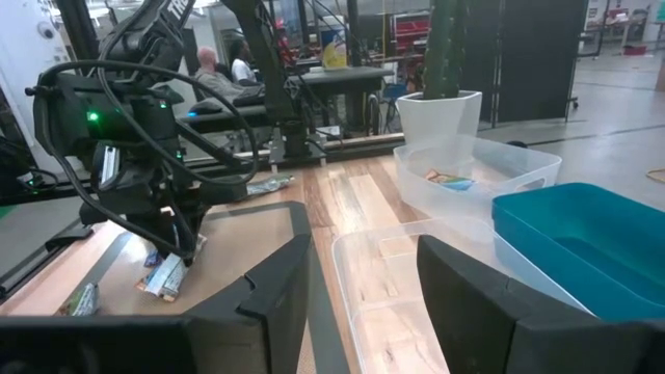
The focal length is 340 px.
Measured against the claw, the blue bin near (589, 234) lies right.
Measured from the camera, the blue bin near (589, 234) is 386 mm away.
